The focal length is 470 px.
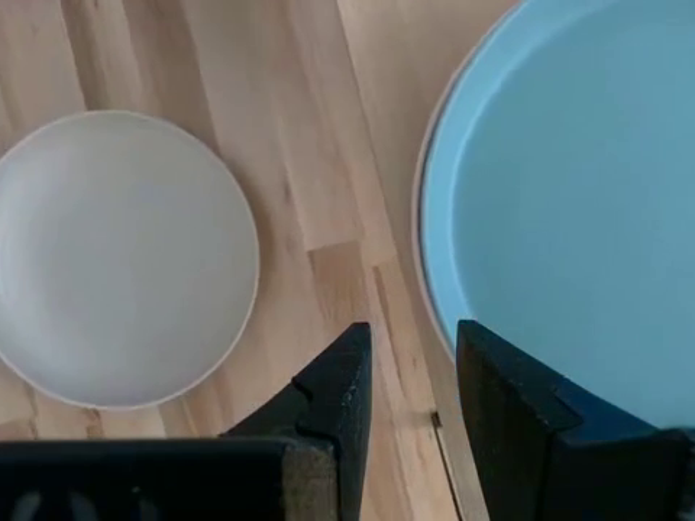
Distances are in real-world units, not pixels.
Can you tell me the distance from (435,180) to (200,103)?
24.6 cm

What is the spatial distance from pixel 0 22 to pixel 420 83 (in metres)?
0.307

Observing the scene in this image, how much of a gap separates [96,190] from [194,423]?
182 mm

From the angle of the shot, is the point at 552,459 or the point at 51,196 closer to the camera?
the point at 552,459

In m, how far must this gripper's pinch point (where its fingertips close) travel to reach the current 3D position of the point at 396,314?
0.232

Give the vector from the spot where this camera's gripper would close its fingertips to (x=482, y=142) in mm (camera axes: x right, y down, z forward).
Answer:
(31, -60, 54)

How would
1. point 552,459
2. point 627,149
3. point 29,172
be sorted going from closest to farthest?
1. point 552,459
2. point 627,149
3. point 29,172

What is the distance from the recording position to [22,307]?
340 millimetres

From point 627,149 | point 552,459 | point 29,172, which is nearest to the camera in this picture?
point 552,459

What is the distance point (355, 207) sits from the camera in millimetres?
339

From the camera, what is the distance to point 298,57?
33.9 centimetres

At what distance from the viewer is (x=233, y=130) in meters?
0.343

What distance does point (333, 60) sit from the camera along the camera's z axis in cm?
33.7

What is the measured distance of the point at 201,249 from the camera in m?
0.339

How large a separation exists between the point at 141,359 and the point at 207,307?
2.38 inches

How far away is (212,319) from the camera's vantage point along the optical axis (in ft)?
1.102

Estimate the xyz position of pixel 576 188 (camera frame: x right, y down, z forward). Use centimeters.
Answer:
(8.4, -2.6, 16.8)

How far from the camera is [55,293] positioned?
344mm

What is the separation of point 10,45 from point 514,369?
0.424m

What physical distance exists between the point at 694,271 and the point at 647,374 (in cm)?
4.2

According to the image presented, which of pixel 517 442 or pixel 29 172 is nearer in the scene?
pixel 517 442

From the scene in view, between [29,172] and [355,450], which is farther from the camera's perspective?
[29,172]

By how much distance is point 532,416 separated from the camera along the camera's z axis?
0.064 m

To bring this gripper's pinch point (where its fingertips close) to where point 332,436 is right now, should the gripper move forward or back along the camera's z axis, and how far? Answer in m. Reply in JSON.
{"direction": "back", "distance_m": 0.051}

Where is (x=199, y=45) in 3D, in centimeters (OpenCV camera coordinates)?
(-10.6, -15.5, 34.3)

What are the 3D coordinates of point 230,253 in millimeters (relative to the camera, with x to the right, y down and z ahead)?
(-82, -5, 338)

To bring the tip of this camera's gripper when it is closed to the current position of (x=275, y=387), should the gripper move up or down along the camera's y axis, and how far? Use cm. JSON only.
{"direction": "down", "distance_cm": 7.4}
